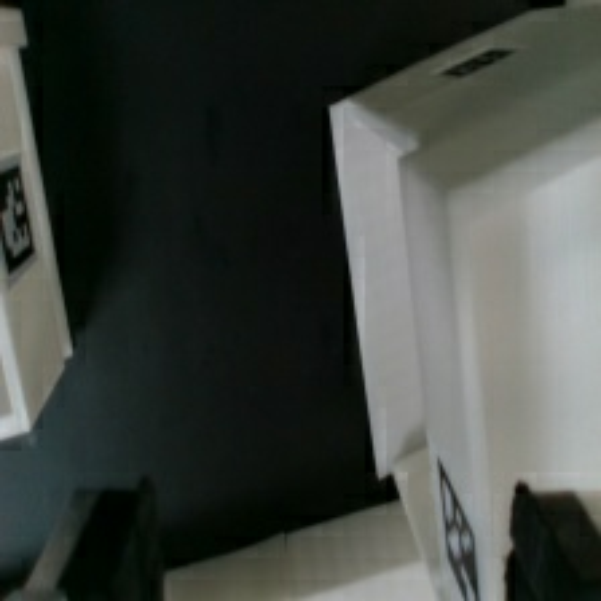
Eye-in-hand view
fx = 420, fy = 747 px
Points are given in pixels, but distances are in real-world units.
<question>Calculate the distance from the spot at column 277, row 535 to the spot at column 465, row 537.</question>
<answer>It comes to 139 millimeters.</answer>
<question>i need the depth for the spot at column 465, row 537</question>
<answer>The camera is 108 millimeters from the spot at column 465, row 537.</answer>
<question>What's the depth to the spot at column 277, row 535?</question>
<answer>It's 230 millimeters away.</answer>
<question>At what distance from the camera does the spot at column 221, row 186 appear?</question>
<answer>I'd estimate 195 millimeters.</answer>
